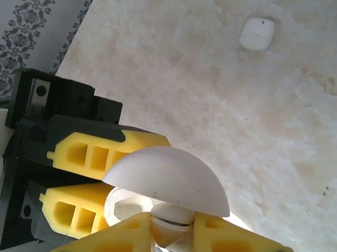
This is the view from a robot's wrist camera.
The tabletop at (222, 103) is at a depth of 39.6 cm.
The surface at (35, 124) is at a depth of 12.2 cm.
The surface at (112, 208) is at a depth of 10.1 cm.
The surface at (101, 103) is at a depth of 16.5 cm.
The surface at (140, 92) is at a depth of 47.8 cm.
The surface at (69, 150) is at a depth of 11.8 cm.
